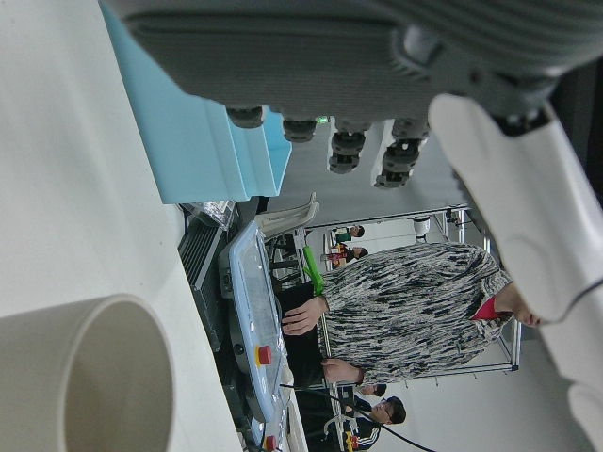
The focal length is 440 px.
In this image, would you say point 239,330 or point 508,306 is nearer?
point 239,330

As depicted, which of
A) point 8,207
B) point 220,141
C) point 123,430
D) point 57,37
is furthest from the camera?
point 220,141

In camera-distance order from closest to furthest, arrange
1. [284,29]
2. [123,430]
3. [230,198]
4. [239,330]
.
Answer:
[284,29], [123,430], [230,198], [239,330]

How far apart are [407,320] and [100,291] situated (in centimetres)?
132.6

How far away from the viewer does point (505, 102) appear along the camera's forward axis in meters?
0.072

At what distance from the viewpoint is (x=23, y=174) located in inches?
10.38

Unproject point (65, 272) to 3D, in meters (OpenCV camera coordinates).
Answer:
(-0.159, 0.032, 0.291)

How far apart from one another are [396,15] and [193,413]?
18.81 inches

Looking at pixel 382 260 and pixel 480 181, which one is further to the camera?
pixel 382 260

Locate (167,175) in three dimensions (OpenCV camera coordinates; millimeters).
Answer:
(-138, -49, 443)

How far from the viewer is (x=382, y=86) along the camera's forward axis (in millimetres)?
85

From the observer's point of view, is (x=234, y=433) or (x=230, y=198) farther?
(x=234, y=433)

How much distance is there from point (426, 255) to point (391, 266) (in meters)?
0.126

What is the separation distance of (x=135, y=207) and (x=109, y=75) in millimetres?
117

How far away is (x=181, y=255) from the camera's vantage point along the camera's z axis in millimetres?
648

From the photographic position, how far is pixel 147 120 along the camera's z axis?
1.370 ft

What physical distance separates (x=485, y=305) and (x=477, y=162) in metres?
1.572

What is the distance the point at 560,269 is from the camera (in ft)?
0.268

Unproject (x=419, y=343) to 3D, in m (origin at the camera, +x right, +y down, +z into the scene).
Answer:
(0.412, 0.421, 1.540)

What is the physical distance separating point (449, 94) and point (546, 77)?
1.7 centimetres

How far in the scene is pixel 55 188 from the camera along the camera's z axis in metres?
0.291

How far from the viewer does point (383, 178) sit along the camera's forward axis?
0.200 metres

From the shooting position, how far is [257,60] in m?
0.081
